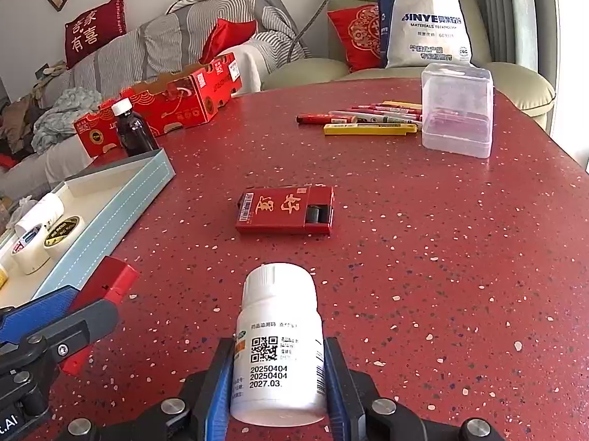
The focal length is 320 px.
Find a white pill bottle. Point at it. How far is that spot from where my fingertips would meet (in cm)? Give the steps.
Where the fingertips would meet: at (281, 352), depth ≈ 12.9 cm
White pill bottle: at (278, 351), depth ≈ 9.7 cm
Ahead = object depth - fingertip depth = 9.7 - 12.9 = -3.2 cm
Right of the fingertips ≈ -0.1 cm
Down from the fingertips ≈ -1.0 cm
Total distance = √(ahead² + right² + down²) = √((-3.2)² + (-0.1)² + (-1.0)²) = 3.4 cm
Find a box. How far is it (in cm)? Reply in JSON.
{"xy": [112, 282], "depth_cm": 14.7}
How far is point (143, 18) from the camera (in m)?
1.496
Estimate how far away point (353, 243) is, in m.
0.195
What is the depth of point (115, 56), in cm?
153.0
